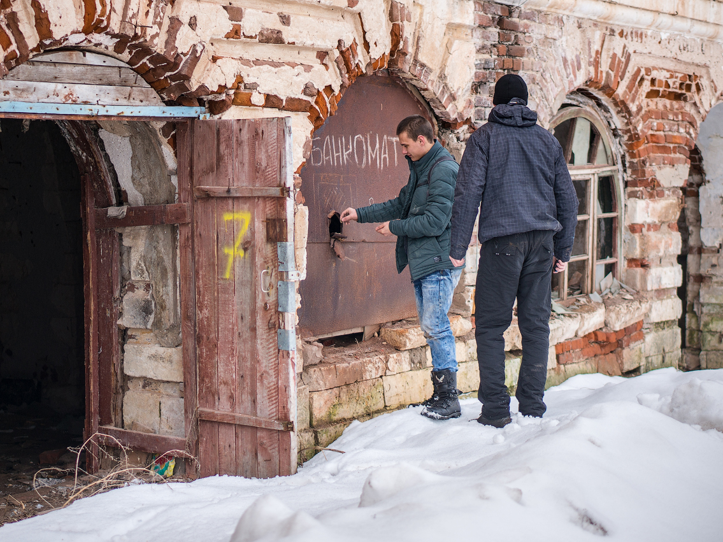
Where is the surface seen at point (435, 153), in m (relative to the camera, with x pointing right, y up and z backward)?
(0.43, 0.68, -4.06)

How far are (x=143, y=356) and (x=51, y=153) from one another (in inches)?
109

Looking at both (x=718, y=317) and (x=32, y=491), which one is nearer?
(x=32, y=491)

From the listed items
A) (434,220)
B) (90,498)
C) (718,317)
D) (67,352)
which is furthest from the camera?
(718,317)

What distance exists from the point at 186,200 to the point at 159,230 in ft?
1.37

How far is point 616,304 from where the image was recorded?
6468mm

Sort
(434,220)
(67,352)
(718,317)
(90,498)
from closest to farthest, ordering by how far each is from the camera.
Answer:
1. (90,498)
2. (434,220)
3. (67,352)
4. (718,317)

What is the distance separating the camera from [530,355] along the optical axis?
383 cm

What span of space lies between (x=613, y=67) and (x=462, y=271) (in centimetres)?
245

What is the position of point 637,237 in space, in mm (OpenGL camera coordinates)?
(2620, 320, -6708)

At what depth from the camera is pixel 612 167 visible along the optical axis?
666 centimetres

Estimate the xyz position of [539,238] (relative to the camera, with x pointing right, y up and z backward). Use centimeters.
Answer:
(93, 17, -368)

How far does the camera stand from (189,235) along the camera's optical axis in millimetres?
3812

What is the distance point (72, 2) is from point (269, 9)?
113cm

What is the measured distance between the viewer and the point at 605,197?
6805mm

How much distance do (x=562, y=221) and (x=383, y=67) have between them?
1.55m

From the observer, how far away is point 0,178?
252 inches

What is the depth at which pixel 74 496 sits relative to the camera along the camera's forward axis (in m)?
3.35

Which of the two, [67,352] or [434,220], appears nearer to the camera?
[434,220]

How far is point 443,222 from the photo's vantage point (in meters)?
3.89

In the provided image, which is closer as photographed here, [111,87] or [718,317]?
[111,87]

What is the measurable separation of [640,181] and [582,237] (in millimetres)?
762

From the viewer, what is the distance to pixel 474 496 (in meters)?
2.23
